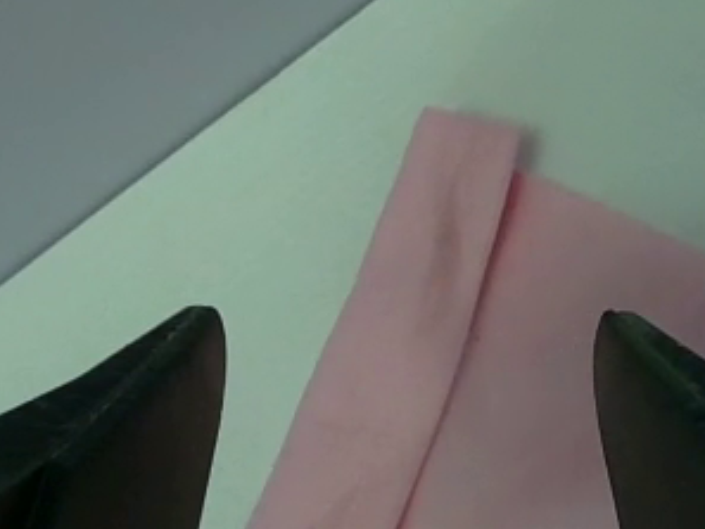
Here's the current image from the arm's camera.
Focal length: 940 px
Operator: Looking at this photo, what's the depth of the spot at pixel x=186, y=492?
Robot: 13.3 centimetres
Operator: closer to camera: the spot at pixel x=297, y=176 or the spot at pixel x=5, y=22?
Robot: the spot at pixel x=5, y=22
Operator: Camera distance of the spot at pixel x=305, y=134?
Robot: 27.5 centimetres
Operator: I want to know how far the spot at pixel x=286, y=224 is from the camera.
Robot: 27.3 centimetres
